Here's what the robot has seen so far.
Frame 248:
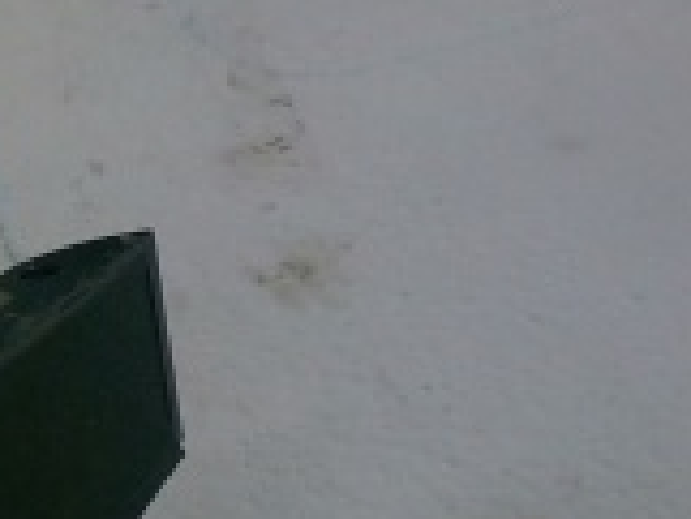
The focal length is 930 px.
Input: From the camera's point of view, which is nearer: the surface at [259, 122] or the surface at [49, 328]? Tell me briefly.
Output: The surface at [49, 328] is nearer the lens.
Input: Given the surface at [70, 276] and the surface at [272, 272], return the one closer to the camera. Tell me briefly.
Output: The surface at [70, 276] is nearer the lens.
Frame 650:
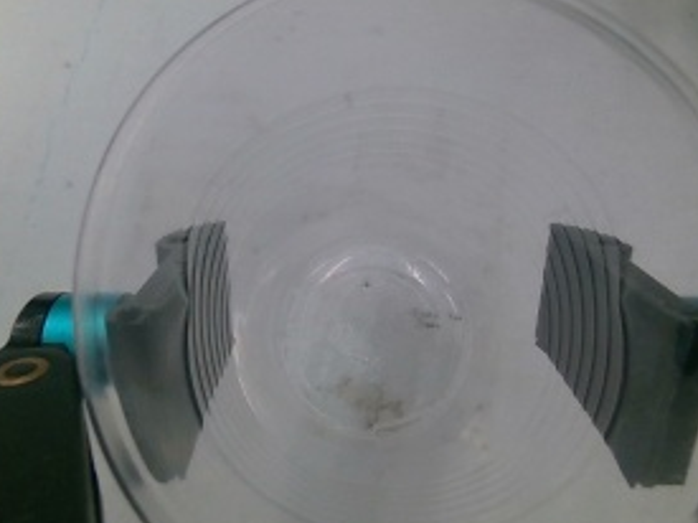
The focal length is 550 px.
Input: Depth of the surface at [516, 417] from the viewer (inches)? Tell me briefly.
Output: 6.5 inches.
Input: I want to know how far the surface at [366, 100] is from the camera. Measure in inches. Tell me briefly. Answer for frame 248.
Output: It's roughly 8.5 inches from the lens.
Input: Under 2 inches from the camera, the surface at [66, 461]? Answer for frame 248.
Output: No
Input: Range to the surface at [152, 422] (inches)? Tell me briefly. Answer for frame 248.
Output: It's roughly 3.6 inches from the lens.
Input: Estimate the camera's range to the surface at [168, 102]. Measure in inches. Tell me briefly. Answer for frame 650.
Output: Roughly 7.7 inches.
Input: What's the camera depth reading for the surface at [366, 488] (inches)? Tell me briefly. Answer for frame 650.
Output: It's 6.2 inches away.
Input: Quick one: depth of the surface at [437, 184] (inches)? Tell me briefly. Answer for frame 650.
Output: I'd estimate 7.4 inches.
